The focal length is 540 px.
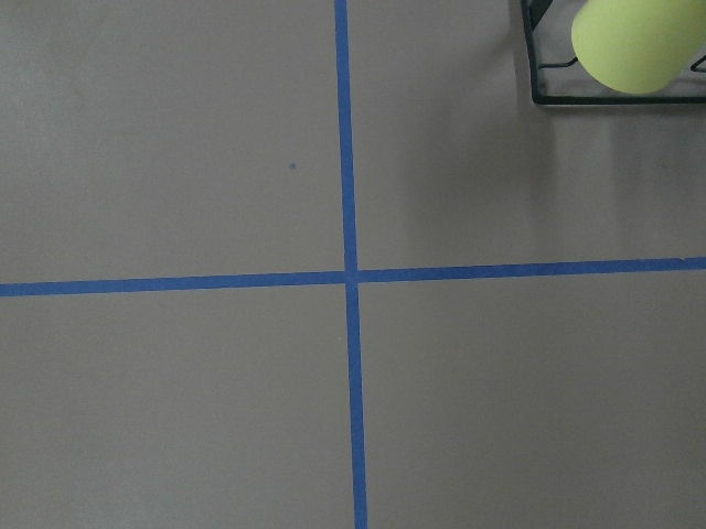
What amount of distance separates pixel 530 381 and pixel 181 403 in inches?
10.60

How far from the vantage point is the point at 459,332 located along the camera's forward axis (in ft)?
1.387

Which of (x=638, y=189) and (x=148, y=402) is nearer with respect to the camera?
(x=148, y=402)

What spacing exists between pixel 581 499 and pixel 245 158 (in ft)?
1.235

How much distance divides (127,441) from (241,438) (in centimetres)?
8.5

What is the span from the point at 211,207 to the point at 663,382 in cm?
38.5

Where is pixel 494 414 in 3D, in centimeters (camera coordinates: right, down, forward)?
(7.8, 11.7, 41.9)

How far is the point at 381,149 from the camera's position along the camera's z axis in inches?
17.04

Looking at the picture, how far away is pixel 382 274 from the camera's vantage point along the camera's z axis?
424 millimetres

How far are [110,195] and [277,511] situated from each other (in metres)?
0.276

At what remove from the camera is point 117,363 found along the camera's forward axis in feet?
1.339

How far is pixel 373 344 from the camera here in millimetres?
419

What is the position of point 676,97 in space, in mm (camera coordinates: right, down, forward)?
(234, -140, 444)

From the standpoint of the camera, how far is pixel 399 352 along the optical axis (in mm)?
419

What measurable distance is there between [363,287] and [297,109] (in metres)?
0.153

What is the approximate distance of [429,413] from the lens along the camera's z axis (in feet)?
1.365

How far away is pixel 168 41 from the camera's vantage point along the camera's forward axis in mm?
433

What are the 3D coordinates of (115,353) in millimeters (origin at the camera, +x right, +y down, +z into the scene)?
(-214, 67, 409)

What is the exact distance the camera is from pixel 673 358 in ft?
1.409
